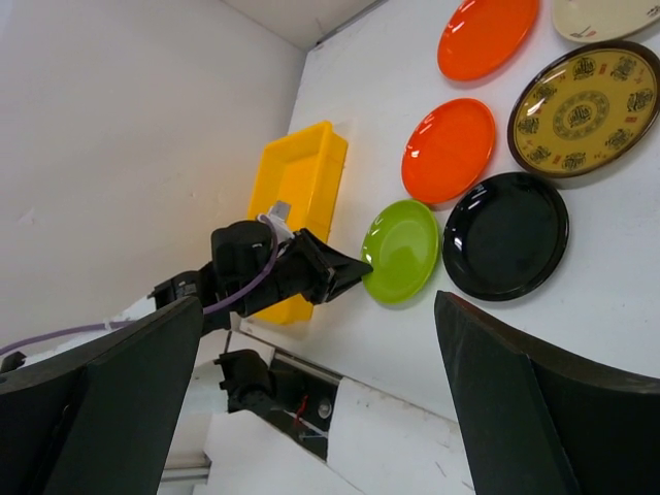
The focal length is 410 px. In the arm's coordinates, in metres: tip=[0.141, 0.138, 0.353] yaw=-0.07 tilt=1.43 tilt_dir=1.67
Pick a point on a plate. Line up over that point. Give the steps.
Plate: at (585, 110)
Where the gripper would land: (633, 387)
Error right in the picture: about 0.042 m (as if seen from straight overhead; perspective puts the point's pixel left of the landing spot)
Error up in the picture: about 0.274 m
Picture right, in the arm's axes = (cos(yaw), sin(yaw)) = (cos(-0.07), sin(-0.07)) = (0.998, -0.070)
Picture up, in the arm's axes = (-sin(yaw), cos(yaw)) = (0.070, 0.998)
Move = error right * picture right + error up * picture up = 0.042 * (0.998, -0.070) + 0.274 * (0.070, 0.998) = (0.061, 0.271) m
Target = tip + move = (0.141, 0.138) + (0.061, 0.271) = (0.202, 0.409) m
Distance to move = sqrt(0.061^2 + 0.271^2) = 0.278 m
Lined up already (within 0.02 m)? 0.278 >= 0.02, so no
